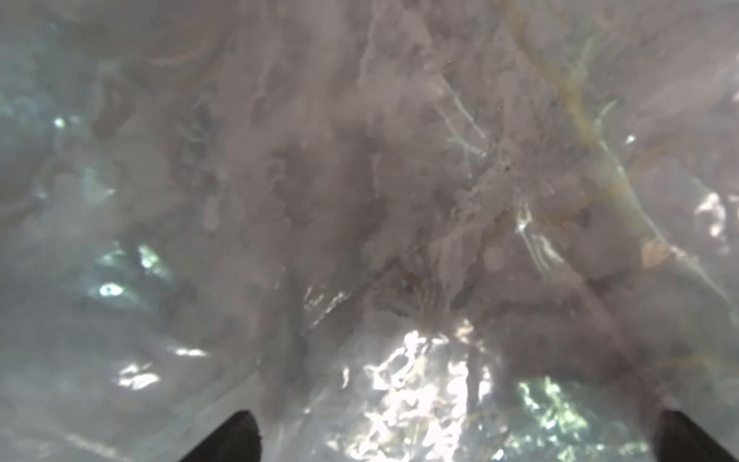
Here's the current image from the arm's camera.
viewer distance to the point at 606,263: 81 millimetres
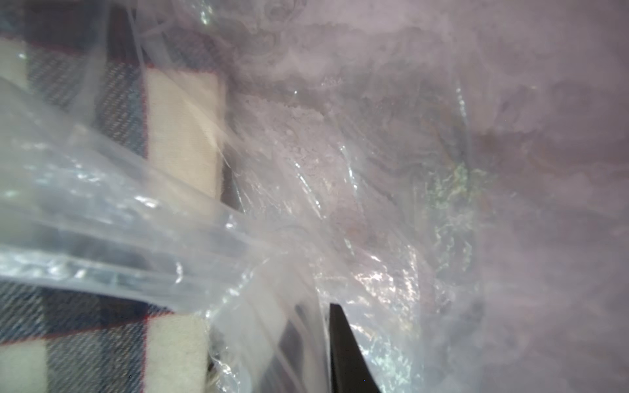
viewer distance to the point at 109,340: 108 millimetres
